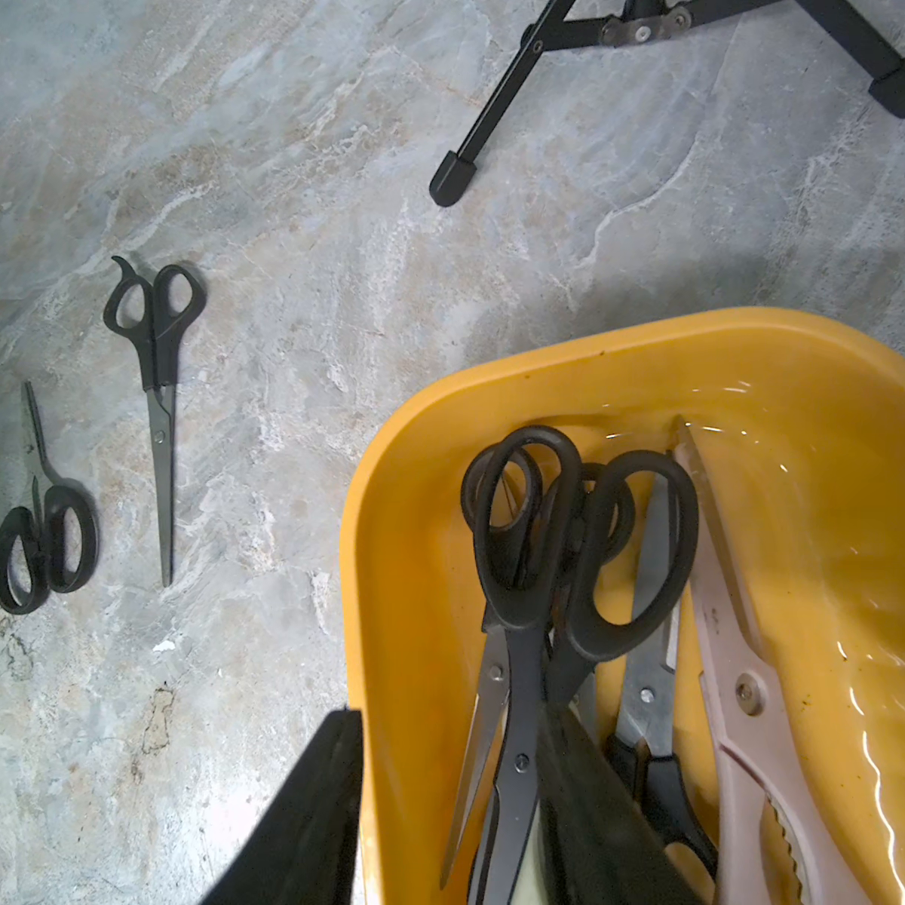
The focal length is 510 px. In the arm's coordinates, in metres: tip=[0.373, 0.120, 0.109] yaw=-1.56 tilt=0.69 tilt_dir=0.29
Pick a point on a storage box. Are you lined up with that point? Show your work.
Storage box: pixel (802, 352)
Going straight down, the gripper lands at: (495, 655)
Offset right in the picture ≈ 0.088 m
Offset up in the picture ≈ 0.081 m
Picture right, in the arm's axes = (cos(yaw), sin(yaw)) = (cos(-1.56), sin(-1.56)) = (0.011, -1.000)
Picture up, in the arm's axes = (-sin(yaw), cos(yaw)) = (1.000, 0.011)
Move = offset right × picture right + offset up × picture up = 0.088 × (0.011, -1.000) + 0.081 × (1.000, 0.011) = (0.082, -0.087) m
Goal = tip + move = (0.373, 0.120) + (0.082, -0.087) = (0.455, 0.033) m
Length of the move = √(0.082² + (-0.087)²) = 0.120 m
Lined up (within 0.02 m)? 0.120 ≥ 0.02, so no
